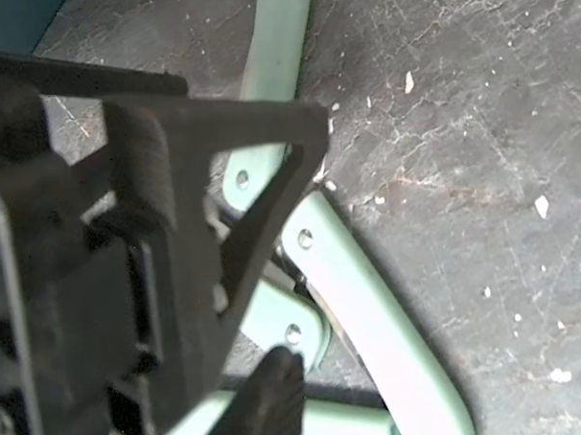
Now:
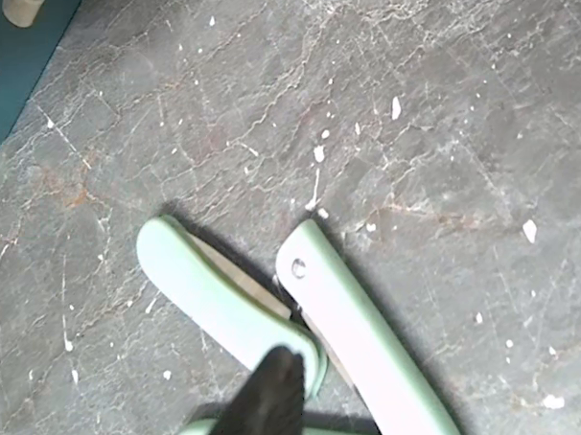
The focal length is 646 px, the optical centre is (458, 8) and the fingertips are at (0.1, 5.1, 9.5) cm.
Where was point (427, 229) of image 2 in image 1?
[437, 203]
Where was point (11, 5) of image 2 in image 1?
out of view
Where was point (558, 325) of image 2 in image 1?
[567, 299]
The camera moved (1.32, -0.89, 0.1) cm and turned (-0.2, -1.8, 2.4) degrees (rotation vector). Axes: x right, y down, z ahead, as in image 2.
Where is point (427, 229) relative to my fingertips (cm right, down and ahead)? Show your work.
Same point in image 1: (437, 203)
Lens distortion: small
With the camera's turn undone = (437, 203) rotated by (0.2, 1.8, -2.4) degrees = (465, 201)
Parallax in x = 465 - 427 = 38 px
Pixels from centre = 465 - 458 = 7 px
Depth = (focal length · move right - pixels from centre · move ahead) / parallax = (646 · 1.32 - 7 · 0.1) / 38 = (852.72 - 0.7) / 38 = 852.02 / 38 = 22.4 cm
Right of the camera ≈ -1.1 cm
Down from the camera ≈ 7.2 cm
Offset = (right, down, depth) - fingertips = (-1.1, 7.2, 22.4) - (0.1, 5.1, 9.5) = (-1.2, 2.1, 12.9) cm
If I closed now, would that point be between the fingertips? no
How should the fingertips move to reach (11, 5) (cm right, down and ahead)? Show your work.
Same point in image 1: out of view, so can't triangulate
Depth ≈ 26.8 cm
Right of the camera = (x - centre x) · depth / focal length = (11 - 458) · 26.8 / 646 = -18.5 cm
Down from the camera = (y - centre y) · depth / focal length = (5 - 8) · 26.8 / 646 = -0.1 cm
Offset = (right, down, depth) - fingertips = (-18.5, -0.1, 26.8) - (0.1, 5.1, 9.5) = (-18.6, -5.2, 17.3) cm
If I closed now, would that point be between the fingertips? no
